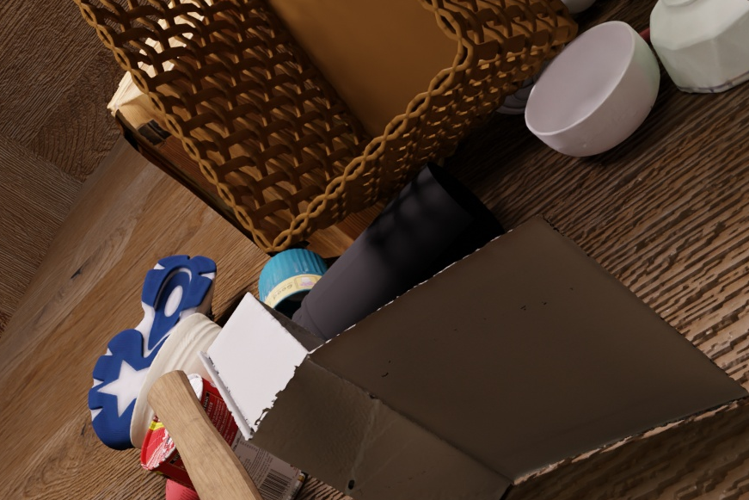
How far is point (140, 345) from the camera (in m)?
0.91
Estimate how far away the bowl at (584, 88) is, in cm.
60.0
